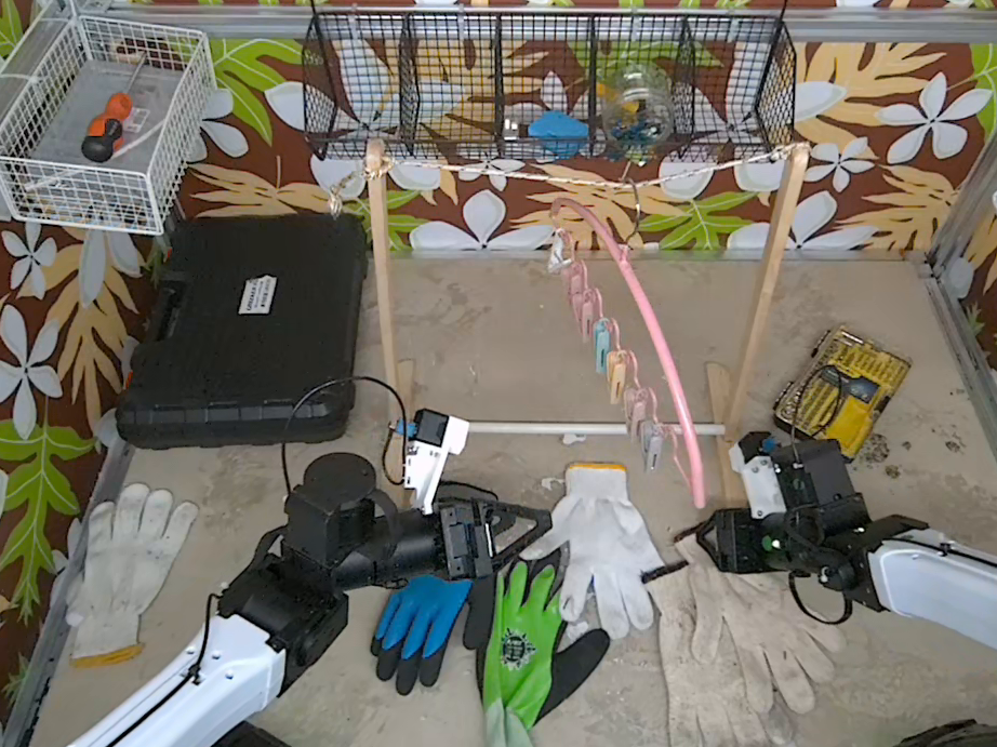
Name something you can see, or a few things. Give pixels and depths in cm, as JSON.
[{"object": "orange black screwdriver", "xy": [107, 135], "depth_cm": 81.3}, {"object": "yellow drill bit box", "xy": [834, 397], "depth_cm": 103.6}, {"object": "white wire basket", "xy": [97, 120], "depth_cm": 81.8}, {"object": "white glove", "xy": [132, 539], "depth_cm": 93.6}, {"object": "blue rubber glove", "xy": [409, 640], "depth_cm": 83.2}, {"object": "blue object in basket", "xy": [559, 134], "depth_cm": 96.0}]
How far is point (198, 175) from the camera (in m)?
1.154
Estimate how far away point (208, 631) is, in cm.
56.4
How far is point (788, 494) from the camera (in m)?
0.758
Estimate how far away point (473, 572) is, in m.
0.659
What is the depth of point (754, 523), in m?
0.838
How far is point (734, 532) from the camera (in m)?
0.826
